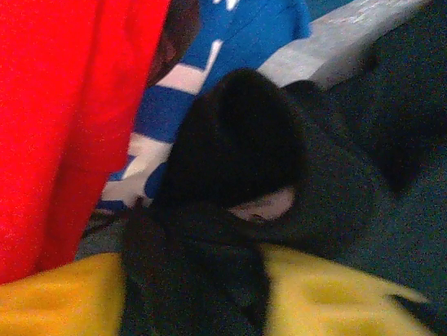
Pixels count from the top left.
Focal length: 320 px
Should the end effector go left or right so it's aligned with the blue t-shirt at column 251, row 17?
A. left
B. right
B.
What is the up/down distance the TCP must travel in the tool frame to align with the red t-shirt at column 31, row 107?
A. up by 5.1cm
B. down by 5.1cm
A.
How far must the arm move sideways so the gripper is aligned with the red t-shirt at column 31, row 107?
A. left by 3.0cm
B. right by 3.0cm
A.
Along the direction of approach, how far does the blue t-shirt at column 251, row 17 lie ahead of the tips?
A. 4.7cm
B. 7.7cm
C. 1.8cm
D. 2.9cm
A.
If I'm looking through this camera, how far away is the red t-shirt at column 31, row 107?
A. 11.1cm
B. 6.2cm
B.
